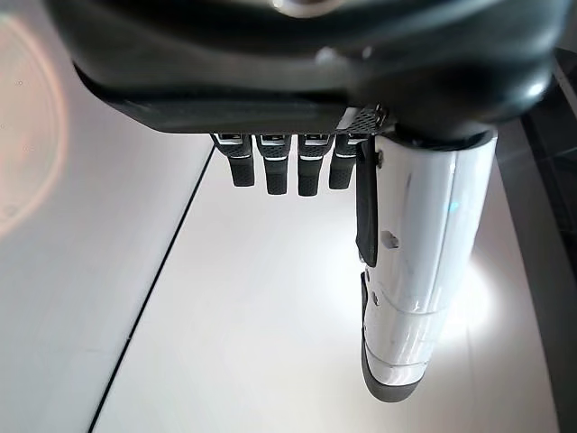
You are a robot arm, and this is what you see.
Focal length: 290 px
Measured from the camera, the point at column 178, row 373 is 149 cm away.
